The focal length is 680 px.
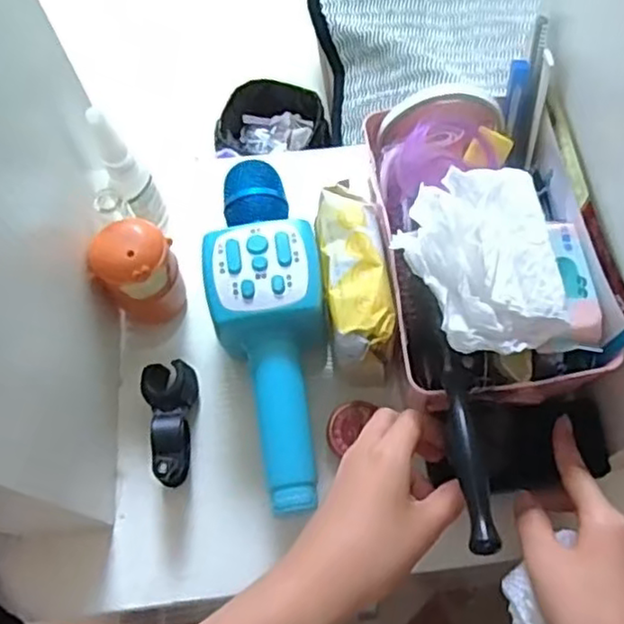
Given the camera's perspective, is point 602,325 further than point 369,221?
No

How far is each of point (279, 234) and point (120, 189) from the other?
12.3 centimetres

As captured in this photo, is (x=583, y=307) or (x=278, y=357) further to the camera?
(x=278, y=357)

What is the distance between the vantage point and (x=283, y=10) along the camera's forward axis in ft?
7.816

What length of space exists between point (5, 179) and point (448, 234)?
309 millimetres

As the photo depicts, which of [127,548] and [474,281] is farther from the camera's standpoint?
[127,548]

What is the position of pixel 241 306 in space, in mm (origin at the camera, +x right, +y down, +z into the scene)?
(-43, -4, 426)

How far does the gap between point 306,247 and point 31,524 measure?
0.256 meters

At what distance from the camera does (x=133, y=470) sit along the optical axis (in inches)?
18.18

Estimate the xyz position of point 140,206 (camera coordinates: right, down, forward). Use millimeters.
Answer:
(-126, -78, 507)

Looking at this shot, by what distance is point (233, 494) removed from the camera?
455 mm

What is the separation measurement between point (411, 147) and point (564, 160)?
9.5cm

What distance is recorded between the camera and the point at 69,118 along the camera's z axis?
0.468 metres

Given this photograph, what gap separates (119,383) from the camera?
1.606ft

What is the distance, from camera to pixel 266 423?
1.397 ft

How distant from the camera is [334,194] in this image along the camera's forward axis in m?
0.454

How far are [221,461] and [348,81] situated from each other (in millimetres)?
918

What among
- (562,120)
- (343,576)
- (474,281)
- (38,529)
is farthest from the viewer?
(38,529)

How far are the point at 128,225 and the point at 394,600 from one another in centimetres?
95.9

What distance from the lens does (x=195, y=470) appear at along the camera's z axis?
0.461 m

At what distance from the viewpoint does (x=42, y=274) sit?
54.3 cm

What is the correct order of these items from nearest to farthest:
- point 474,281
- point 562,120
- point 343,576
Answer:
point 343,576 < point 474,281 < point 562,120

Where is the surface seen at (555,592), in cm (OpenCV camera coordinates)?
(12.3, 14.2, 34.3)
